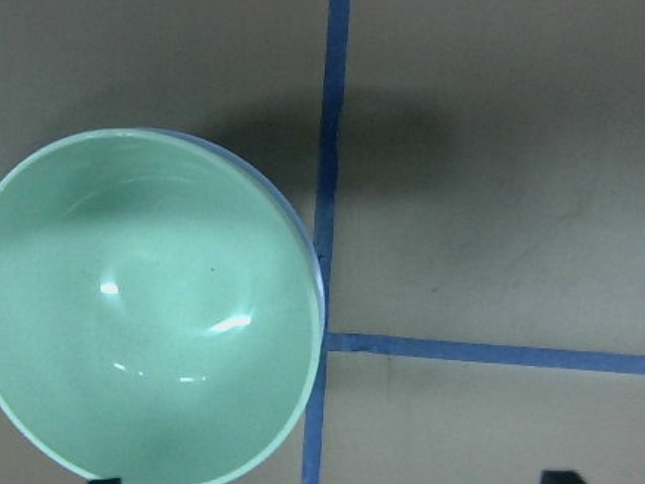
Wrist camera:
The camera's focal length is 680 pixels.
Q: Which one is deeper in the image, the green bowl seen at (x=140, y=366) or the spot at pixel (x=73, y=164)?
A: the green bowl seen at (x=140, y=366)
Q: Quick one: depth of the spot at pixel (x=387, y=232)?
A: 0.347 meters
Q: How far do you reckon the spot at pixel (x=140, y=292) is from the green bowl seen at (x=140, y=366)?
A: 0.037 meters
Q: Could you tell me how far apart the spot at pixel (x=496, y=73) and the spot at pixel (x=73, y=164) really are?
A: 0.200 meters
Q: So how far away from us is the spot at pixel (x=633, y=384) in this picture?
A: 0.363 meters
